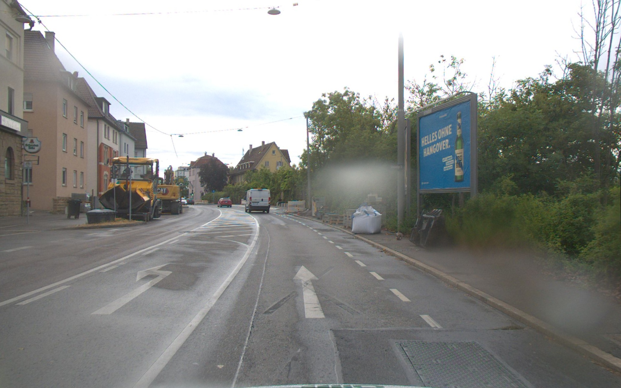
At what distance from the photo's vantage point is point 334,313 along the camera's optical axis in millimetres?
6968

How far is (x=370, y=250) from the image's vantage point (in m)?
15.3

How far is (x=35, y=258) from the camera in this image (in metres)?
12.5

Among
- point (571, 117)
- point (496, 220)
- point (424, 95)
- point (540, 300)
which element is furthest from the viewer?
point (424, 95)

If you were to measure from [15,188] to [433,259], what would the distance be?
98.4ft

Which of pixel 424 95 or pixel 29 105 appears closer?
pixel 424 95

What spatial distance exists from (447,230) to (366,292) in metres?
6.23

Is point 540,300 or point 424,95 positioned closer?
point 540,300

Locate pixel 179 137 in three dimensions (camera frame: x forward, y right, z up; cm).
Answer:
(5101, -1327, 498)

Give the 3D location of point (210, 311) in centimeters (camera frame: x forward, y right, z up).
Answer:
(685, -138, -151)

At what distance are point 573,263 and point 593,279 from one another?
4.98 feet

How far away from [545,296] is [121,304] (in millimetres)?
6074

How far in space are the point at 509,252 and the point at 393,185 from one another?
586 inches

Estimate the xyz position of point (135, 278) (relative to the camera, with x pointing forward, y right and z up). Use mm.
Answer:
(9433, -3260, -1512)

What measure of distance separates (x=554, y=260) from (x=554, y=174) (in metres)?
8.13

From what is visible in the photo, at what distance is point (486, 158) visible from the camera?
66.8 ft

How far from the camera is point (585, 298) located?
748 centimetres

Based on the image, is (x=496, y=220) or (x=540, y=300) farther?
(x=496, y=220)

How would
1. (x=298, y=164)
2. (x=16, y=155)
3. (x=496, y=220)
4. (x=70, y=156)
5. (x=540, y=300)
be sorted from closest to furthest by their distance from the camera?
1. (x=540, y=300)
2. (x=496, y=220)
3. (x=16, y=155)
4. (x=70, y=156)
5. (x=298, y=164)

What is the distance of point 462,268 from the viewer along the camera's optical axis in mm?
10698

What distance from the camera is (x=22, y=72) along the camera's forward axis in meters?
34.0

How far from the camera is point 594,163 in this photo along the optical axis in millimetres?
17540

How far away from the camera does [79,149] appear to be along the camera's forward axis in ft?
159
